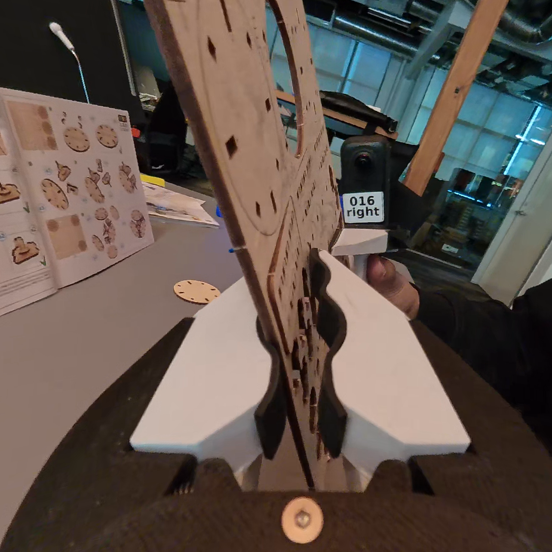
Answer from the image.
Operator: depth check: the grey table seen at (29, 363) beyond the thin laser-cut wooden sheet seen at (235, 122)? True or false?
Robot: true
Operator: Depth to the open instruction booklet seen at (7, 193), please. Reply in plain English.
Robot: I'd estimate 30.0 cm.
Operator: When you look at this picture and think about how far things are from the camera, which would you say is nearer, pixel (249, 361) or the small round wooden disc seen at (196, 292)? Reply in plain English.
Robot: Closer: pixel (249, 361)
Operator: I want to know how far the open instruction booklet seen at (7, 193) is from the thin laser-cut wooden sheet seen at (235, 122). Reply in plain English.
Robot: ~30.3 cm
Operator: Which is nearer in depth, pixel (152, 95) or pixel (33, 48)? Reply in plain English.
Robot: Pixel (33, 48) is nearer.
